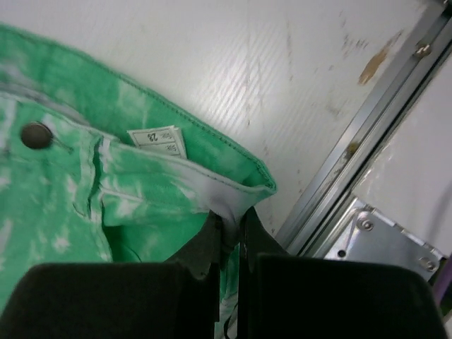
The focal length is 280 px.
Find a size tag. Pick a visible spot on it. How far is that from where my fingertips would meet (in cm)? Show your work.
Where the fingertips would meet: pixel (225, 215), depth: about 14.9 cm
Size tag: pixel (157, 141), depth: about 19.4 cm
Ahead = object depth - fingertip depth = 19.4 - 14.9 = 4.5 cm
Right of the fingertips: about -4.8 cm
Down from the fingertips: about -4.4 cm
Total distance = sqrt(ahead^2 + right^2 + down^2) = sqrt(4.5^2 + (-4.8)^2 + (-4.4)^2) = 7.9 cm
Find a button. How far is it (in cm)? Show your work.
Pixel: (35, 135)
Edge pixels: (20, 135), (52, 135)
Apparent size = 52 - 20 = 32 px
Physical size: about 2.3 cm
Distance = focal length * physical size / apparent size = 280 * 2.3 / 32 = 20.1 cm
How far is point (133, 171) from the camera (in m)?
0.185
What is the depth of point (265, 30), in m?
0.206
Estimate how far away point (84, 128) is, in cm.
19.0
